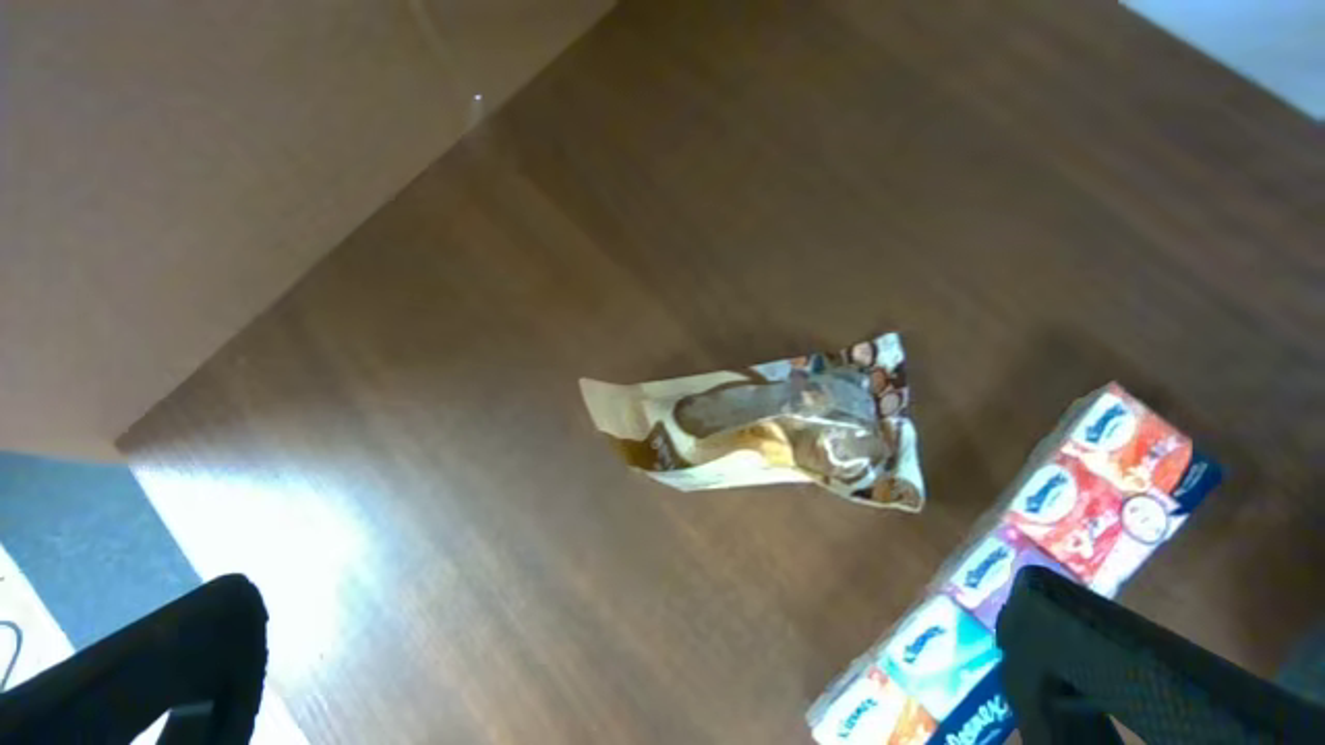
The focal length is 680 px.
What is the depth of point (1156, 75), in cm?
50.1
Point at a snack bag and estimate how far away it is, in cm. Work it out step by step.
Pixel: (798, 421)
Endpoints: (627, 463), (910, 421)
Span in pixels = sqrt((910 - 627)^2 + (463 - 421)^2) = 286 px
Actual span: about 17.6 cm
Depth = focal length * actual span / span in pixels = 680 * 17.6 / 286 = 41.8 cm
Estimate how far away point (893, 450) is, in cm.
41.0
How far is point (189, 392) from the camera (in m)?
0.53
